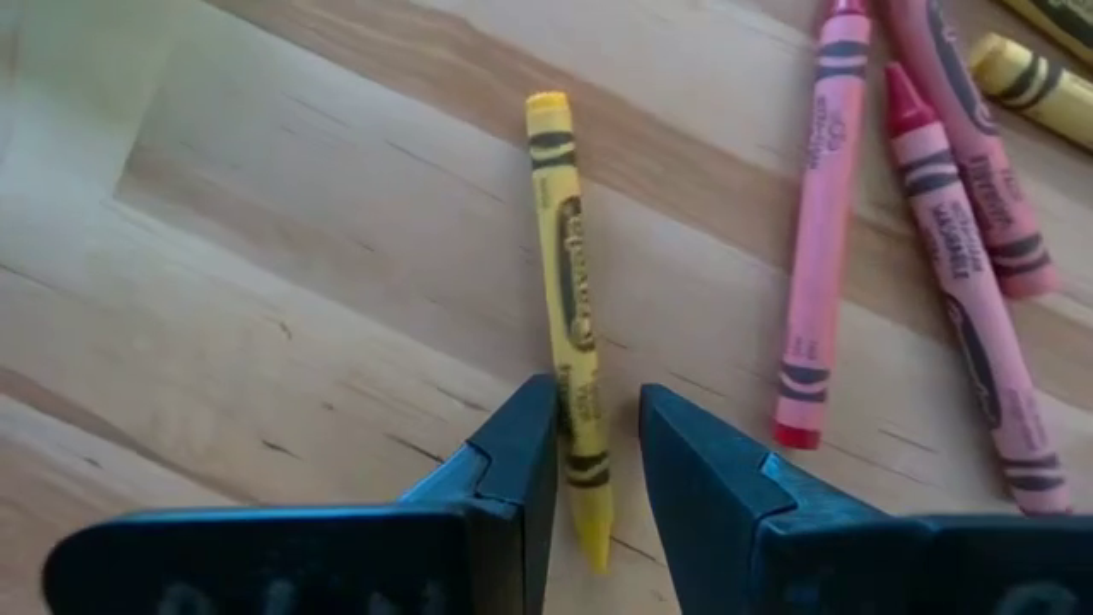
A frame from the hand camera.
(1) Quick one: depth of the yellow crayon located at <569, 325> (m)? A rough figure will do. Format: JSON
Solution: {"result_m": 0.11}
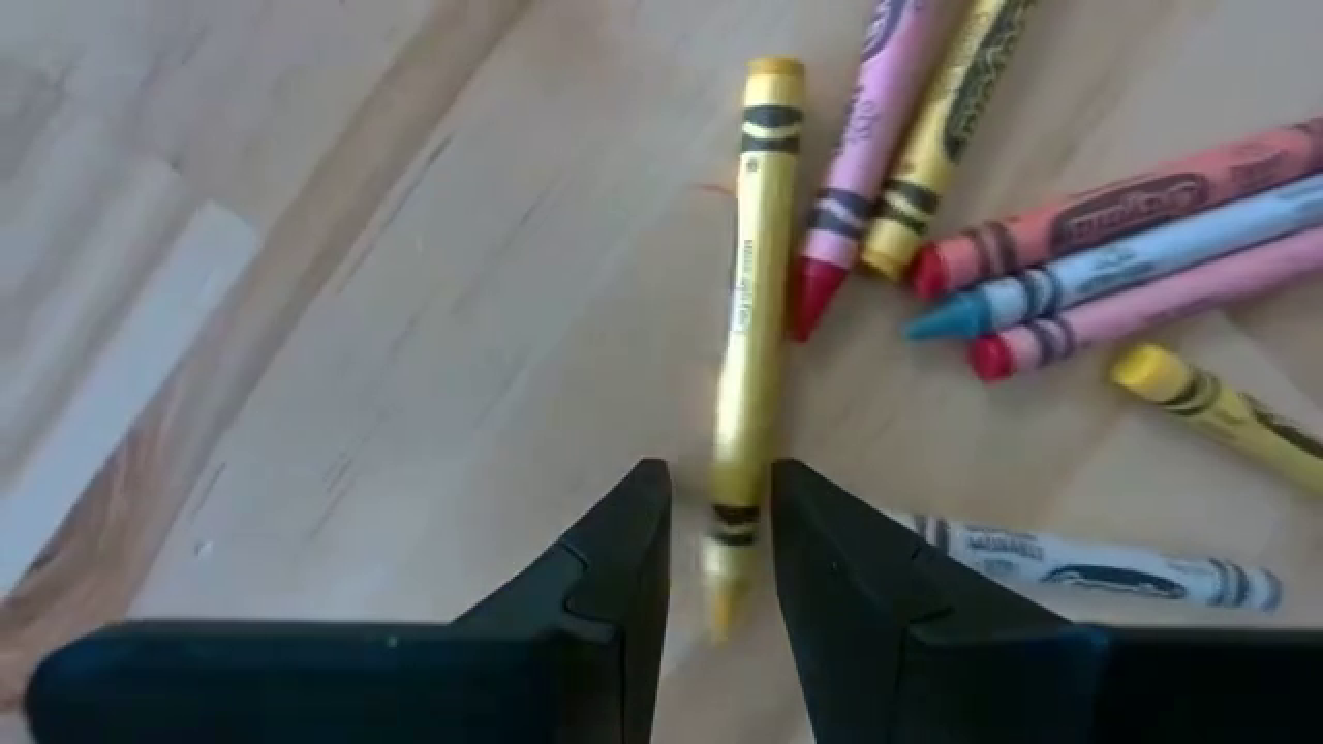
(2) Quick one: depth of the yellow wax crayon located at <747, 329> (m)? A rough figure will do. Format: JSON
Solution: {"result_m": 0.10}
